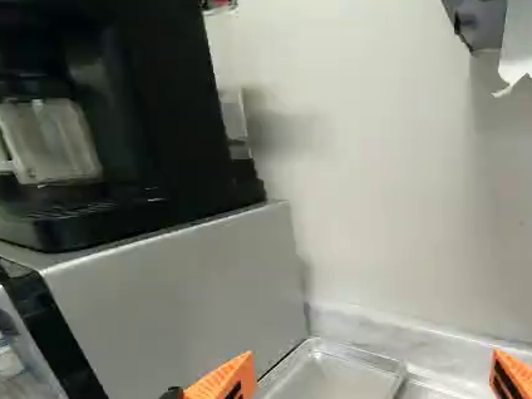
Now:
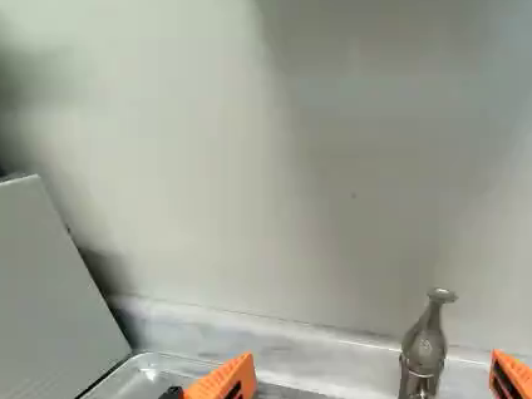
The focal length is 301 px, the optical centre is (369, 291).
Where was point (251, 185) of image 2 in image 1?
[434, 214]
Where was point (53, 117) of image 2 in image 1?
[293, 161]
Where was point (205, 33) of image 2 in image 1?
[428, 110]
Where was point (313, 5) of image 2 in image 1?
[517, 93]
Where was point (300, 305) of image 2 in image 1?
[450, 310]
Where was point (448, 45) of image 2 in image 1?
out of view
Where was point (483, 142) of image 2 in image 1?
out of view
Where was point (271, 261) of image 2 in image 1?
[434, 273]
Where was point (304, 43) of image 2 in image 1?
[505, 117]
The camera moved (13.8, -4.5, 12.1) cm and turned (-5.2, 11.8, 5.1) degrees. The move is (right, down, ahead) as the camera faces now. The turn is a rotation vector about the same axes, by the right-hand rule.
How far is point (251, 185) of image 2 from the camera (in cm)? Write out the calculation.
Match in image 1: (434, 214)
Lens distortion: small
Corrected for the turn = (434, 214) rotated by (5.2, -11.8, -5.1) degrees = (364, 183)
Disparity in x = 364 − 251 = 113 px
Pixels from centre = 364 − 369 = -5 px
Depth = (focal length × move right − pixels from centre × move ahead) ÷ disparity = (301 × 13.8 − (-5) × 12.1) ÷ 113 = (4153.8 − (-60.5)) ÷ 113 = 4214.3 ÷ 113 = 37.3 cm
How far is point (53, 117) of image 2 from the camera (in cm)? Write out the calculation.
Match in image 1: (293, 161)
Lens distortion: too large to triangulate
Estimated depth ≈ 38.3 cm
